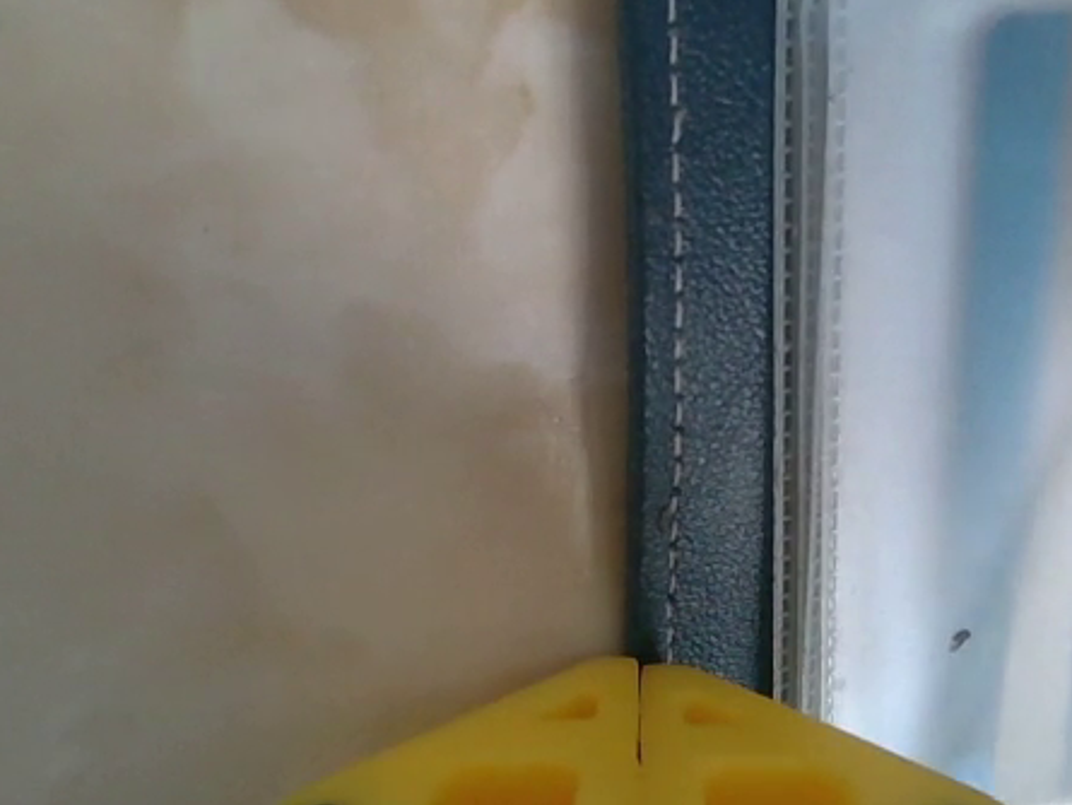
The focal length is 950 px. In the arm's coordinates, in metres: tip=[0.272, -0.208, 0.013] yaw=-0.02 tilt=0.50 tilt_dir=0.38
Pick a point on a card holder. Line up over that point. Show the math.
Card holder: pixel (707, 309)
Spot straight below the gripper: (630, 699)
Offset right in the image ≈ 0.004 m
Offset up in the image ≈ 0.040 m
Image right, in the arm's axes = (cos(yaw), sin(yaw)) = (cos(-0.02), sin(-0.02)) = (1.000, -0.020)
Image up, in the arm's axes = (-sin(yaw), cos(yaw)) = (0.020, 1.000)
Move = offset right × image right + offset up × image up = 0.004 × (1.000, -0.020) + 0.040 × (0.020, 1.000) = (0.005, 0.040) m
Goal = tip + move = (0.272, -0.208) + (0.005, 0.040) = (0.277, -0.168) m
Distance to move = √(0.005² + 0.040²) = 0.040 m
Lined up to begin with (within 0.02 m)? 0.040 ≥ 0.02, so no
